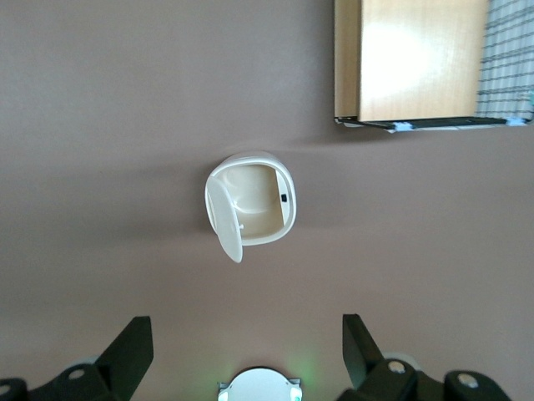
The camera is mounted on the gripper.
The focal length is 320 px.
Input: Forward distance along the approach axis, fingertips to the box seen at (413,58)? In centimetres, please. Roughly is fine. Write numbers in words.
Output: Twenty-eight centimetres
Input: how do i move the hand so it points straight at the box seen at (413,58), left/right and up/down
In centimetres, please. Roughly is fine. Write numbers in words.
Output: Right by nineteen centimetres, then up by twenty centimetres
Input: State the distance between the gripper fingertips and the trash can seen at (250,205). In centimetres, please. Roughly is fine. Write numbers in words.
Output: Forty-two centimetres
